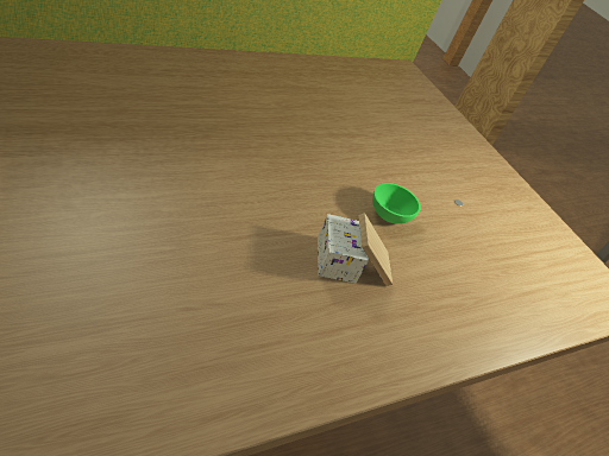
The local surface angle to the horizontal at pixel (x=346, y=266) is 90 degrees.
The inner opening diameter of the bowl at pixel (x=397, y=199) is 4 in.
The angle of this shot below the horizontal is 41 degrees.
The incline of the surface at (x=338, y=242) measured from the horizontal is 0 degrees.
